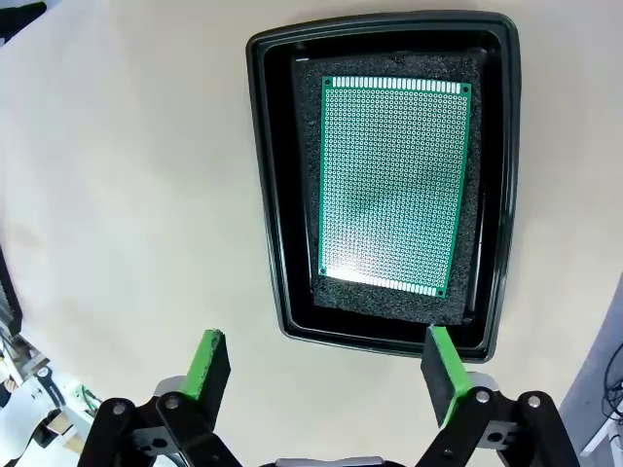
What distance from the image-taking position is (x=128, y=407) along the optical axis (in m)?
0.086

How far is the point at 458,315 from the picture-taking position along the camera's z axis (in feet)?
0.652

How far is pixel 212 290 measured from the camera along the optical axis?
0.283 meters

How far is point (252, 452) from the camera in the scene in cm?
36.5

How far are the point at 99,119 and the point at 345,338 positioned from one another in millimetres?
285

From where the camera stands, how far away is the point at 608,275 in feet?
0.534

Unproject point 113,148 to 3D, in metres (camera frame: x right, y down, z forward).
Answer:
(-0.180, -0.083, 0.274)

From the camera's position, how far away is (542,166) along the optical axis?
16.3 centimetres

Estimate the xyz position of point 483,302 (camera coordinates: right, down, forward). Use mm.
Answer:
(98, 35, 183)

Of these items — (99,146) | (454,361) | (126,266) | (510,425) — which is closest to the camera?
(510,425)

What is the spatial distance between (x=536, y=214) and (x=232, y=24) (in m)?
0.224

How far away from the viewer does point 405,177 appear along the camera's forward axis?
0.184m

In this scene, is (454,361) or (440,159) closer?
(454,361)

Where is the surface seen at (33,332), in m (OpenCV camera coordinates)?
(-0.596, 0.196, 0.559)

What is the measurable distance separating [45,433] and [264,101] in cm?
317.6

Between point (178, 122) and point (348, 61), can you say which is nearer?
point (348, 61)

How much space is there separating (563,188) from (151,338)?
0.397 meters

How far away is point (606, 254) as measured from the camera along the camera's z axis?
0.525 feet

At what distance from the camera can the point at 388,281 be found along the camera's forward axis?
0.209 m

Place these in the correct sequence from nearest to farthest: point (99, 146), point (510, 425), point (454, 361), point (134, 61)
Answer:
point (510, 425)
point (454, 361)
point (134, 61)
point (99, 146)

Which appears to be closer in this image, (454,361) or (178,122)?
(454,361)

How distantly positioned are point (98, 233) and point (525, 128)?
1.257 ft

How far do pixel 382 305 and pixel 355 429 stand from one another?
0.146m
